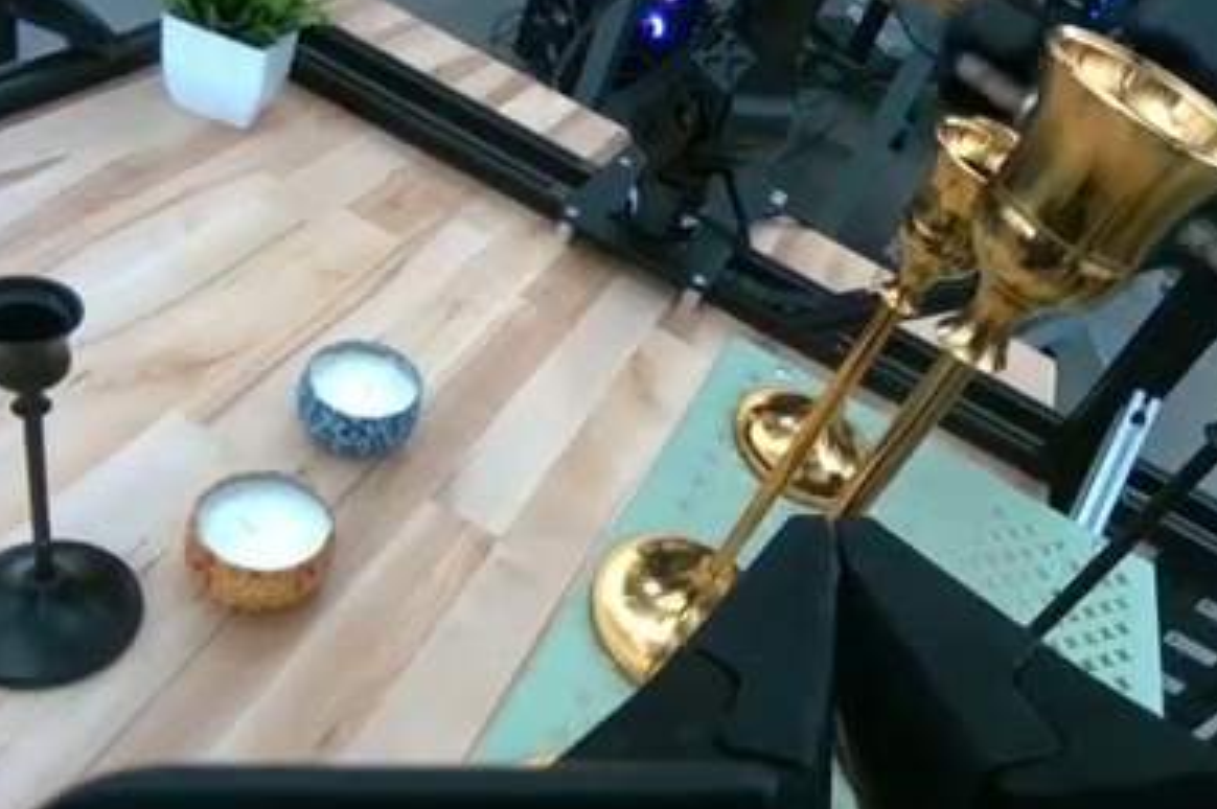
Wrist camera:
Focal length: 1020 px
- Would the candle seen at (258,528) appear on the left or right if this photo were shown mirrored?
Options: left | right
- right
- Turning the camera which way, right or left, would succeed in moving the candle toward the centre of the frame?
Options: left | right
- left
